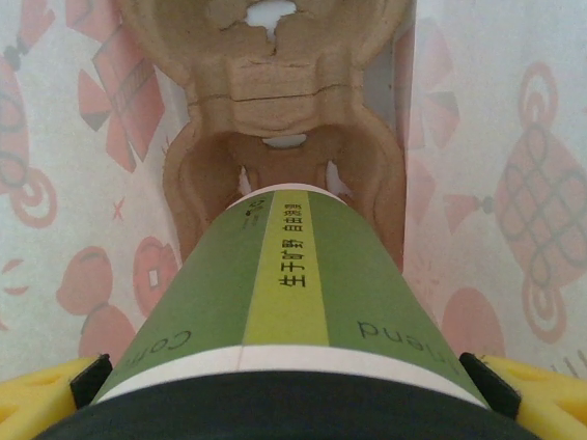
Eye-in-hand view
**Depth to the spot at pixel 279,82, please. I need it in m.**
Its depth is about 0.163 metres.

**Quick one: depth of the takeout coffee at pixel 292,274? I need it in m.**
0.079 metres, roughly.

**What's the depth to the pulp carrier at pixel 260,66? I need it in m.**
0.163 metres, roughly.

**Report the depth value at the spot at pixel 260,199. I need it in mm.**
That's 121 millimetres.

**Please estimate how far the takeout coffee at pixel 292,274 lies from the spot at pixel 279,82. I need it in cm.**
Around 10.7 centimetres.

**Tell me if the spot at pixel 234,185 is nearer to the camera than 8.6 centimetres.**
no

